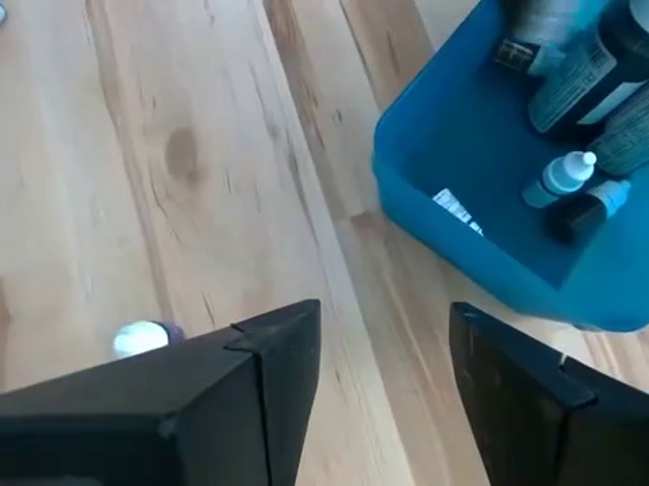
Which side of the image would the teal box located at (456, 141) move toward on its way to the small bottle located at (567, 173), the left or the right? Right
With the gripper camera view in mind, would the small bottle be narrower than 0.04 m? Yes
